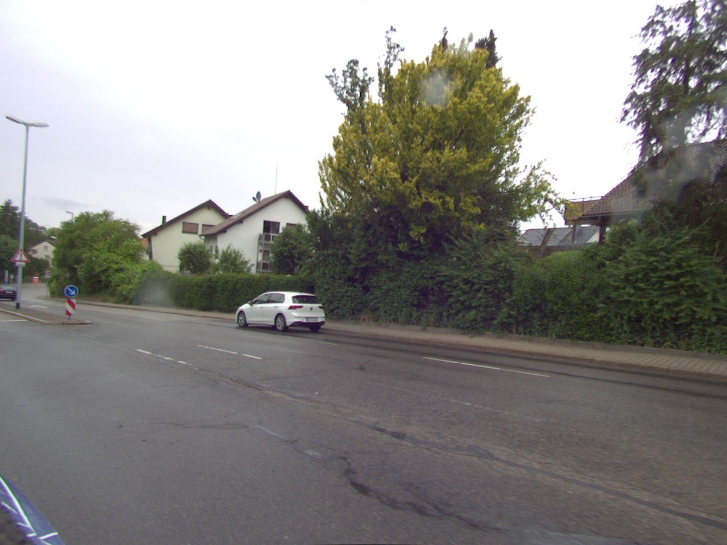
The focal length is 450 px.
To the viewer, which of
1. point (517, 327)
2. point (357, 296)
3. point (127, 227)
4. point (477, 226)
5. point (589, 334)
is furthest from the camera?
point (127, 227)

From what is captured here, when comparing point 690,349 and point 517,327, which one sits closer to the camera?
point 690,349

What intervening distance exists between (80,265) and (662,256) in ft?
178

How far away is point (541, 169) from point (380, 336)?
27.6 ft

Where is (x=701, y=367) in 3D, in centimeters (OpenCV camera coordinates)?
(718, 196, 951)

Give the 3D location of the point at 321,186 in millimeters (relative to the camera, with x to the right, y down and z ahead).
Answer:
(-1946, -3844, 20983)

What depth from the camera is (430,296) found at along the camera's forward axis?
17.4 m

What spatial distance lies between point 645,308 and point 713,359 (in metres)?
1.86

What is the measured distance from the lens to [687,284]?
38.0ft

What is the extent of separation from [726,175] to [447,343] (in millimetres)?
8330

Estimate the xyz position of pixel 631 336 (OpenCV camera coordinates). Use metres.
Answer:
(7.26, 1.67, 12.14)

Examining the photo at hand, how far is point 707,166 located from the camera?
13058mm

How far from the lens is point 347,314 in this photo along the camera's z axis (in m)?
19.9

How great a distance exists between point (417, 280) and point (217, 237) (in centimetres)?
3333

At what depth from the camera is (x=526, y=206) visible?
67.2 ft

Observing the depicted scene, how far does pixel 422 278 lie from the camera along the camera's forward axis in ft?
57.4

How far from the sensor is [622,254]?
45.0ft

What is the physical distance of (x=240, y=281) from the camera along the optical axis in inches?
1033

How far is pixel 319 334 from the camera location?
51.4 ft

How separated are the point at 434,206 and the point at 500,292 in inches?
189

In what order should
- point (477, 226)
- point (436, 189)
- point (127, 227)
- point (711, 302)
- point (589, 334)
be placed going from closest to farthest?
1. point (711, 302)
2. point (589, 334)
3. point (477, 226)
4. point (436, 189)
5. point (127, 227)

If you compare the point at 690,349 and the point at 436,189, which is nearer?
the point at 690,349

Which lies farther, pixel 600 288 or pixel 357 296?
pixel 357 296
